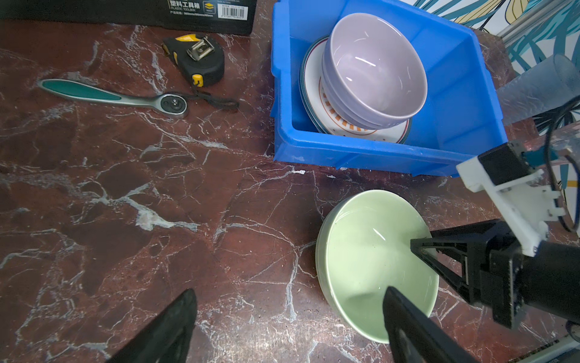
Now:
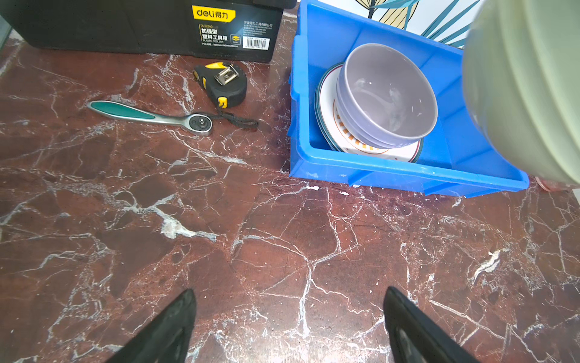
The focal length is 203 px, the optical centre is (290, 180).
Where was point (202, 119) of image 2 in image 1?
[175, 99]
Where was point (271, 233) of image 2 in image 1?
[256, 221]
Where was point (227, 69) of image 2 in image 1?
[201, 42]
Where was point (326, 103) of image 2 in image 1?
[311, 80]
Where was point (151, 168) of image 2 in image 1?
[120, 155]
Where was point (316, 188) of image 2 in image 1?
[302, 172]
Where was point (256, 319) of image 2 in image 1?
[242, 307]
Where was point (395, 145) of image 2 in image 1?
[384, 125]
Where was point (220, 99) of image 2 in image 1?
[195, 76]
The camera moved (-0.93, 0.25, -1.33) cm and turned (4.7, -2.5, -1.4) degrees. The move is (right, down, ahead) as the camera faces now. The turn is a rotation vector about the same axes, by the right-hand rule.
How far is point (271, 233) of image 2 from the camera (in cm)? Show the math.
Match in image 1: (256, 221)
Lens distortion: small
With the camera's turn undone = (256, 221) rotated by (-4.7, 2.5, 1.4) degrees = (263, 238)
Shift in x = 263 - 271 = -8 px, too small to triangulate
Depth by eye ≈ 28.0 cm
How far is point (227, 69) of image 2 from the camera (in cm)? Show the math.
Match in image 1: (201, 42)
Lens distortion: small, but non-square pixels can throw off triangulation
Depth by eye ≈ 30.4 cm
